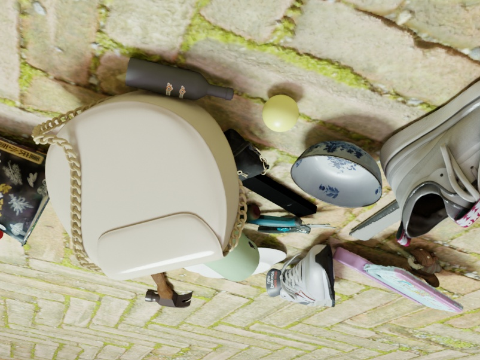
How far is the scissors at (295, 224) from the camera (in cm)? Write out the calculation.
Edge pixels: (247, 223), (331, 226)
True size parallel to the image plane ≈ 13.2 cm
Size in pixels = √((331 − 247)² + (226 − 223)²) = 84 px
Focal length ≈ 550 px
Distance from the camera = focal length × true size / size in pixels = 550 × 13.2 / 84 = 86.4 cm
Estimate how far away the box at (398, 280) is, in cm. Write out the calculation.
Edge pixels: (336, 248), (462, 311)
True size parallel to the image plane ≈ 24.2 cm
Size in pixels = √((462 − 336)² + (311 − 248)²) = 141 px
Distance from the camera = focal length × true size / size in pixels = 550 × 24.2 / 141 = 94.4 cm
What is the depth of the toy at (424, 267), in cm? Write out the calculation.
Edge pixels: (409, 251), (439, 286)
True size parallel to the image plane ≈ 7.8 cm
Size in pixels = √((439 − 409)² + (286 − 251)²) = 46 px
Distance from the camera = focal length × true size / size in pixels = 550 × 7.8 / 46 = 93.3 cm
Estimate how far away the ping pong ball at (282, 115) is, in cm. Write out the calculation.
Edge pixels: (280, 94), (280, 132)
True size parallel to the image plane ≈ 4.1 cm
Size in pixels = 132 − 94 = 38 px
Distance from the camera = focal length × true size / size in pixels = 550 × 4.1 / 38 = 59.3 cm
